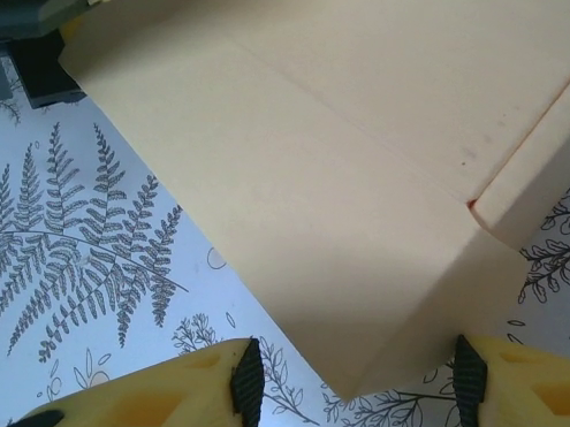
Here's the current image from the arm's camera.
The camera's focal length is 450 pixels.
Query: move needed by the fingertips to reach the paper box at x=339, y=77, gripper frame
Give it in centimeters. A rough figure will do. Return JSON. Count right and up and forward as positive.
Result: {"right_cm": 0, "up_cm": 5, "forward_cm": 3}
